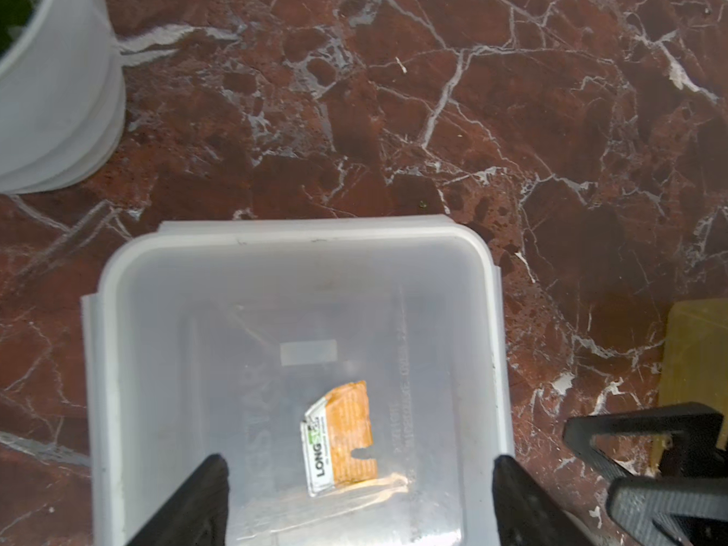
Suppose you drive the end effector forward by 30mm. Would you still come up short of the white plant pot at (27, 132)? Yes.
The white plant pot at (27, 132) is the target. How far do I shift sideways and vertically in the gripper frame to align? You'd move 11.6cm to the left and 7.1cm up.
